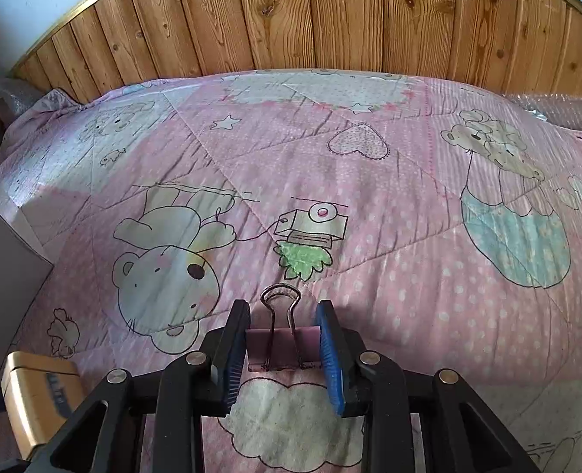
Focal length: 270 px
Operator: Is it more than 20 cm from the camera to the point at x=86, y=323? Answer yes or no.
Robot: no
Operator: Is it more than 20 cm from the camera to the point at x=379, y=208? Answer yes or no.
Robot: no
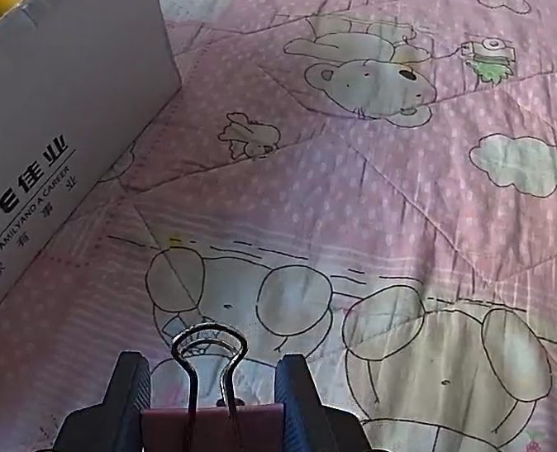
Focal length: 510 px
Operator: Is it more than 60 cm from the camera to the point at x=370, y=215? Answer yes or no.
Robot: no
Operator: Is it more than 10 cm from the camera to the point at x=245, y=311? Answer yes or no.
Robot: yes
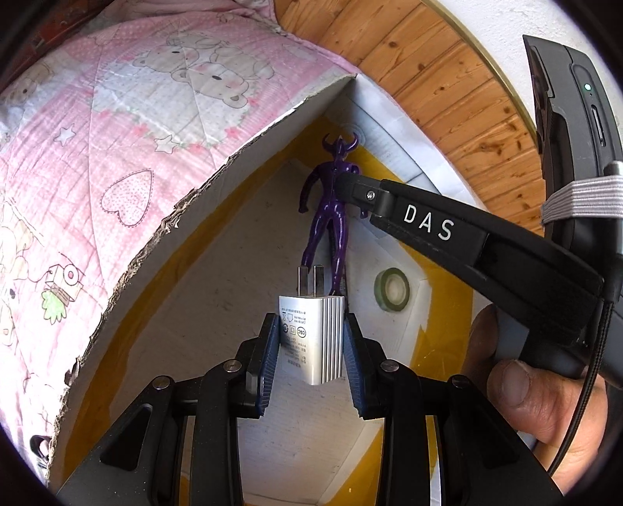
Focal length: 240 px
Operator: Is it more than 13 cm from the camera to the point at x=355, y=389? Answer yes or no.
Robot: no
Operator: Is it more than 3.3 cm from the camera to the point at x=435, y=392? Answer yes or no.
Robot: yes
